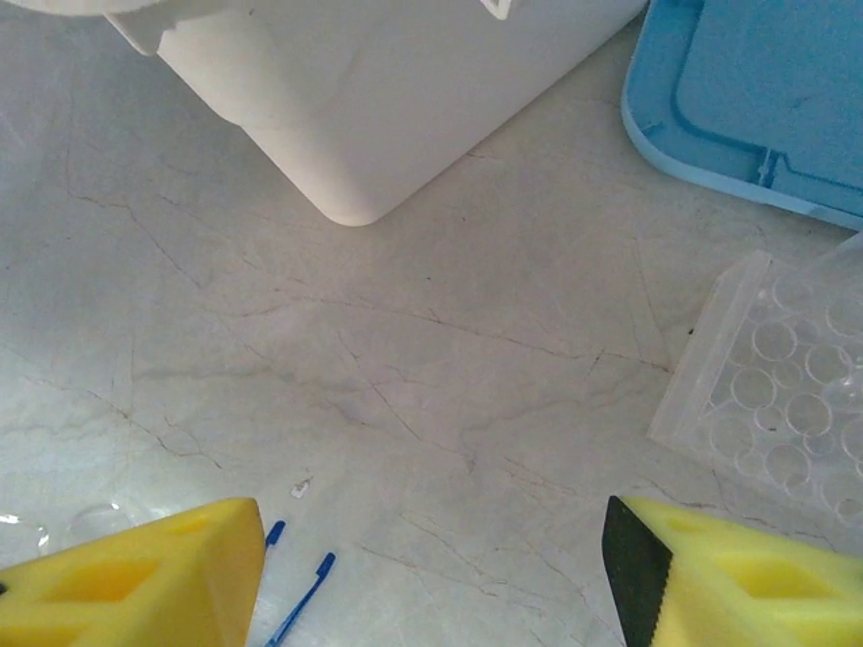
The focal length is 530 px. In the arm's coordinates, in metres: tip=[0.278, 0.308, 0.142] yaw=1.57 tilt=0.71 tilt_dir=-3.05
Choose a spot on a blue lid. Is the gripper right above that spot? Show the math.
Blue lid: at (745, 88)
Going straight down, the gripper lands at: (459, 488)
Error right in the picture ≈ 0.131 m
Error up in the picture ≈ 0.169 m
Picture right, in the arm's axes = (cos(yaw), sin(yaw)) = (cos(1.57), sin(1.57)) = (0.001, 1.000)
Picture up, in the arm's axes = (-sin(yaw), cos(yaw)) = (-1.000, 0.001)
Move = error right · picture right + error up · picture up = 0.131 · (0.001, 1.000) + 0.169 · (-1.000, 0.001) = (-0.169, 0.131) m
Target = tip + move = (0.278, 0.308) + (-0.169, 0.131) = (0.109, 0.439) m
Length of the move = √((-0.169)² + 0.131²) = 0.214 m
Lined up (within 0.02 m)? 0.214 ≥ 0.02, so no
